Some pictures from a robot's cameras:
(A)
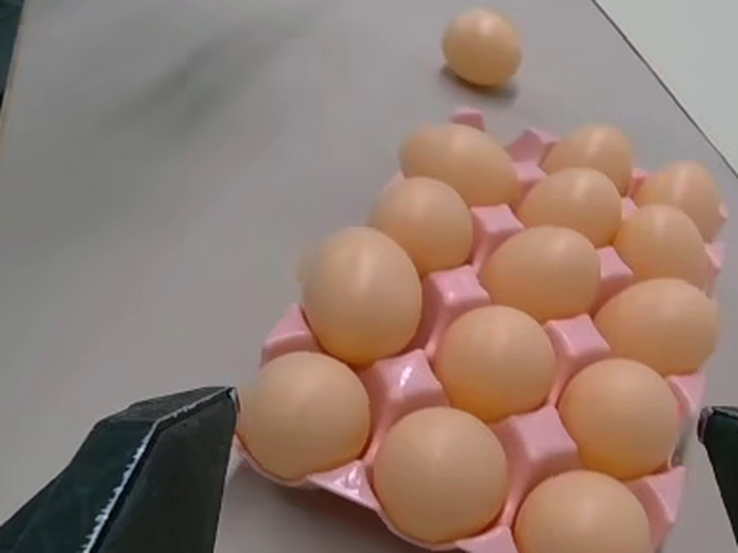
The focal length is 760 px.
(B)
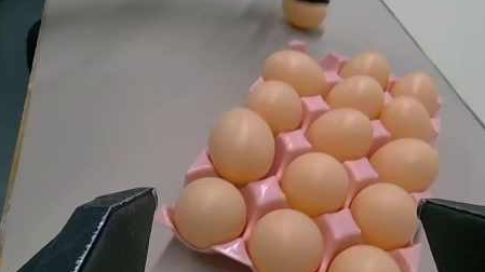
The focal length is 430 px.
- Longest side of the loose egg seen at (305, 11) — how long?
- roughly 4.3 cm
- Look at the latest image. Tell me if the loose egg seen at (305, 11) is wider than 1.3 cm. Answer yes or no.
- yes
